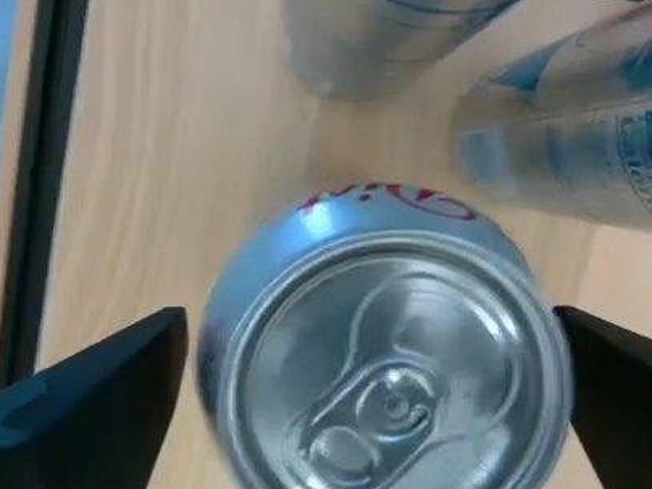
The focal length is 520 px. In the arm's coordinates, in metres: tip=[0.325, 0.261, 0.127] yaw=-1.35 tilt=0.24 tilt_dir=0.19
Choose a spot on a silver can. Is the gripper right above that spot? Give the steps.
Silver can: at (646, 128)
Going straight down, the gripper lands at: (359, 329)
Error right in the image: about 0.049 m
Error up in the image: about 0.040 m
Image right, in the arm's axes = (cos(yaw), sin(yaw)) = (cos(-1.35), sin(-1.35)) = (0.219, -0.976)
Image up, in the arm's axes = (-sin(yaw), cos(yaw)) = (0.976, 0.219)
Move = error right * image right + error up * image up = 0.049 * (0.219, -0.976) + 0.040 * (0.976, 0.219) = (0.050, -0.039) m
New position = tip + move = (0.325, 0.261) + (0.050, -0.039) = (0.375, 0.222) m
Distance to move = sqrt(0.050^2 + (-0.039)^2) = 0.063 m
Lined up (within 0.02 m)? 0.063 >= 0.02, so no
